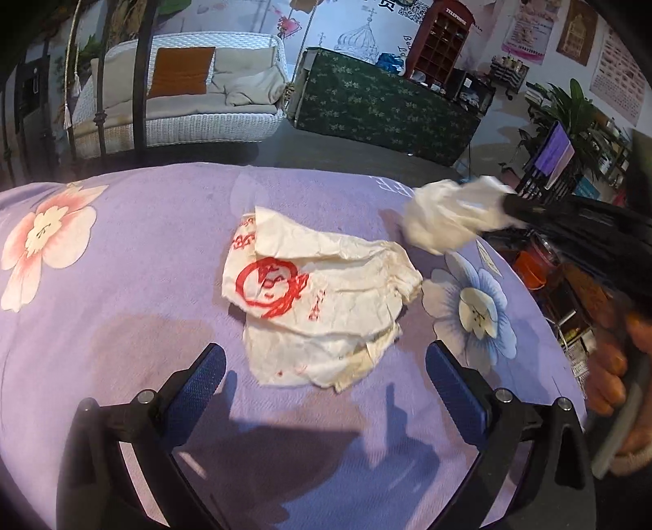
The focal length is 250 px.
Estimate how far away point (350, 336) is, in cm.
15.5
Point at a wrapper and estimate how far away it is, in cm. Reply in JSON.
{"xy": [322, 297], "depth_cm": 16.1}
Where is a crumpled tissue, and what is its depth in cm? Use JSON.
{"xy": [452, 216], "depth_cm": 18.7}
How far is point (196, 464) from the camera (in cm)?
9.3
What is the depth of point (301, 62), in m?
1.590
